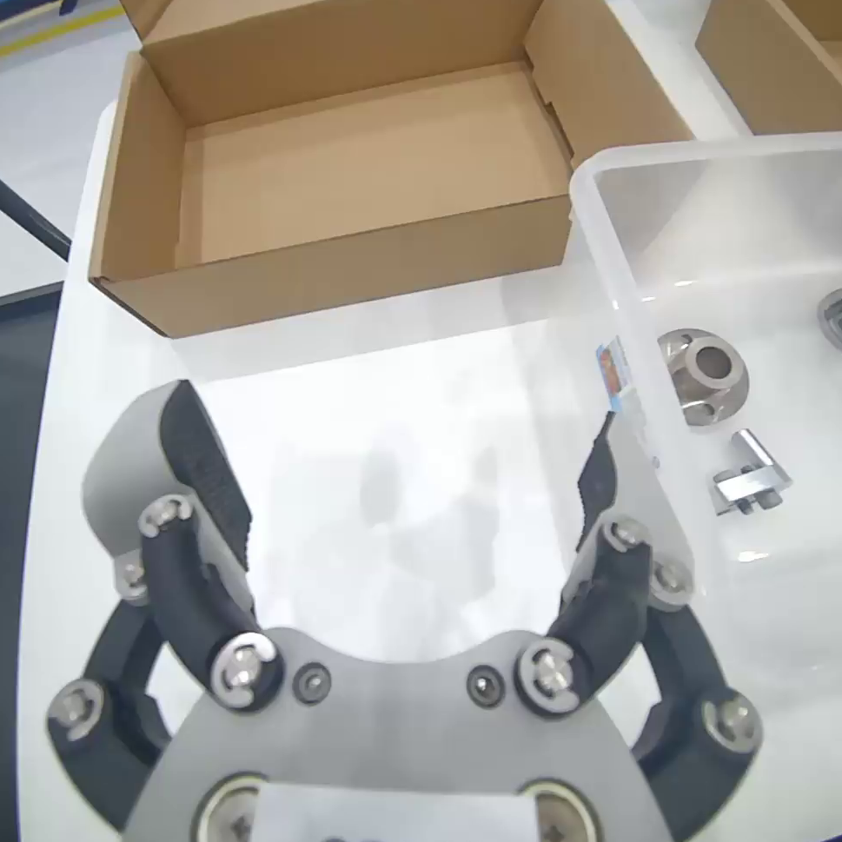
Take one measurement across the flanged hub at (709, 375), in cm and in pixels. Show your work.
Physical span ~ 5.2 cm
Endpoints: (693, 329), (725, 420)
Apparent span = sqrt((725 - 693)**2 + (420 - 329)**2) = 96 px
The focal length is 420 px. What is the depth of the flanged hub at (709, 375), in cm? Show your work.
Depth = focal length * physical span / apparent span = 420 * 5.2 / 96 = 22.8 cm
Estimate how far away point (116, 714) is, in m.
0.068
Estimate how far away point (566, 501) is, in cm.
21.2
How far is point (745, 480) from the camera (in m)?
0.192
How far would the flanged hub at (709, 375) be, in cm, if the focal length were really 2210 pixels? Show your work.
Depth = focal length * physical span / apparent span = 2210 * 5.2 / 96 = 119.7 cm
